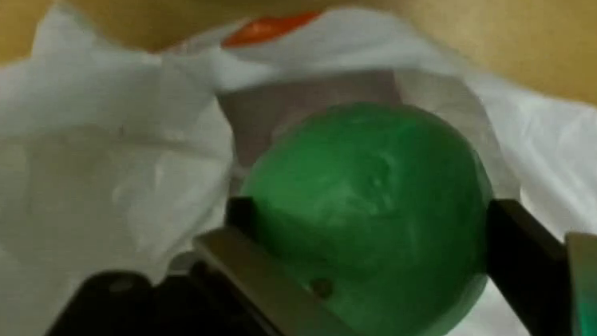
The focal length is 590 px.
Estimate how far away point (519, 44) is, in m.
0.305
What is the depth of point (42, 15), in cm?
31.0
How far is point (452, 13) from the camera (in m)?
0.305
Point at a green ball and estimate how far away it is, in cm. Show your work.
Location: (367, 188)
Endpoints: (298, 127), (474, 303)
Apparent size = sqrt((474 - 298)^2 + (303 - 127)^2) = 249 px
Actual size ≈ 6.4 cm
Depth = focal length * actual size / apparent size = 590 * 6.4 / 249 = 15.2 cm
